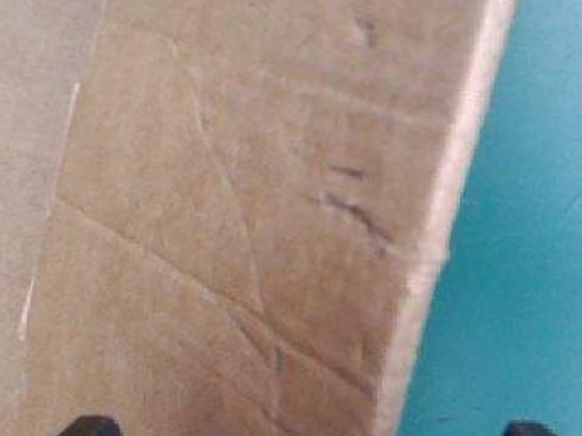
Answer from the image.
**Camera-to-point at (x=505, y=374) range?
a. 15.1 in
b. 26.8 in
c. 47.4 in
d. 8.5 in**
d. 8.5 in

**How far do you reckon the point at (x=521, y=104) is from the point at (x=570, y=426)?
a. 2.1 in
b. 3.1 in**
b. 3.1 in

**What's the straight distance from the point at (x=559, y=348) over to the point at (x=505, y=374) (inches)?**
0.6 in

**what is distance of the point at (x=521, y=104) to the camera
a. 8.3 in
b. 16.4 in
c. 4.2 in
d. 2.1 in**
a. 8.3 in

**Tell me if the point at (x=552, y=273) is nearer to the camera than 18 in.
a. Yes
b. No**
a. Yes

